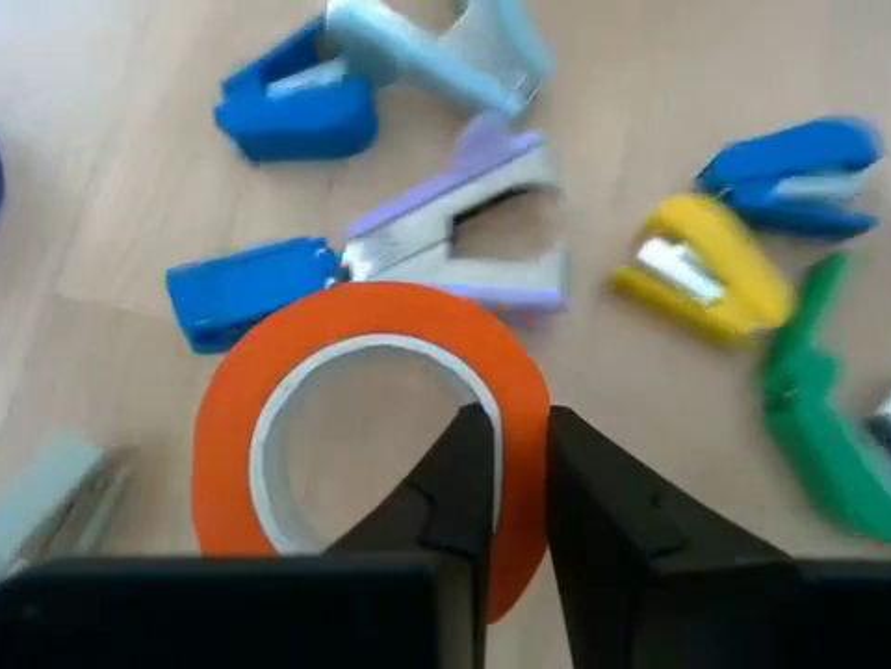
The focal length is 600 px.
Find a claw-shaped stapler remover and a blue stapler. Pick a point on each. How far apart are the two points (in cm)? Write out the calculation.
Claw-shaped stapler remover: at (704, 277), depth: about 14.0 cm
Blue stapler: at (784, 175), depth: about 14.2 cm
Difference across the image: about 3.2 cm
Depth difference = 14.2 - 14.0 = 0.2 cm
Straight-line distance = sqrt(difference across the image^2 + depth difference^2) = sqrt(3.2^2 + 0.2^2) = 3.2 cm
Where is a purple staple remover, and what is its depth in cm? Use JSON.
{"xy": [400, 244], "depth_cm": 14.6}
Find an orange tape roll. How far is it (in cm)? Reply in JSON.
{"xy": [359, 316], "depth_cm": 10.3}
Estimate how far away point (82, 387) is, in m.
0.156
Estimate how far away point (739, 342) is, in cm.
15.1
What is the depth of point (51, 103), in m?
0.168
